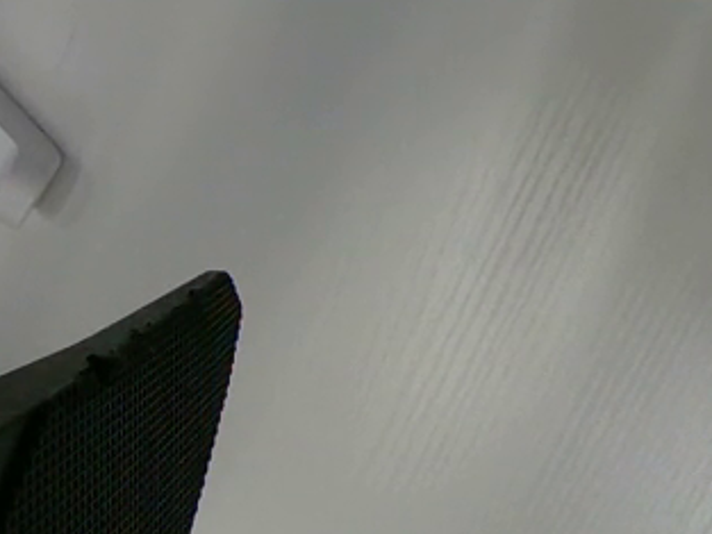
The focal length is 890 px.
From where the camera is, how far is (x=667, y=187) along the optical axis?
272mm

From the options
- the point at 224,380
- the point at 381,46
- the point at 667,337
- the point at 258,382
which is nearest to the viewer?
the point at 224,380

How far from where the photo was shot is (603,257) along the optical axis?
0.936ft

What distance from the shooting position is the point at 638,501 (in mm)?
287

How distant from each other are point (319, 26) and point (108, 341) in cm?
23.6

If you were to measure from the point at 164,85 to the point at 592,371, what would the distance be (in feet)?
0.675

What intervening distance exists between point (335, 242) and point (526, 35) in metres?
0.104

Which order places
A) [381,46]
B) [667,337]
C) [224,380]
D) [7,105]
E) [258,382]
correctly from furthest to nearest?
[7,105] > [258,382] > [381,46] > [667,337] > [224,380]

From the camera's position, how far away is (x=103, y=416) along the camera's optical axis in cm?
10.8

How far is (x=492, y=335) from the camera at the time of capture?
1.010 ft

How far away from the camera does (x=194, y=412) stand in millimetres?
137

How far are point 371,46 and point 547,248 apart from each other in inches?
3.87

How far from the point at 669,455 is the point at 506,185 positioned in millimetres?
103

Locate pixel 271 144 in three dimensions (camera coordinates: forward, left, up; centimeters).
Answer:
(34.7, 3.1, 4.7)

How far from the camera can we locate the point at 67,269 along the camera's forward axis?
0.406 metres

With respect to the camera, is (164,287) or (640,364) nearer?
(640,364)

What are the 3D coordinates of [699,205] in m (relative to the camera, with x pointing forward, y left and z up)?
(0.268, -0.108, 0.019)

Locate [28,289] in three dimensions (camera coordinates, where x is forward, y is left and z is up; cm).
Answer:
(41.8, 14.1, -0.9)

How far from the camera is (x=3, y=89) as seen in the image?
41.6cm

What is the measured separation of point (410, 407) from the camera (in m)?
0.326

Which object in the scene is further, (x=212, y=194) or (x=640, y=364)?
(x=212, y=194)

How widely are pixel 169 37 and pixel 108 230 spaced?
3.36 inches

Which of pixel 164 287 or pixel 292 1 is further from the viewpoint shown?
pixel 164 287
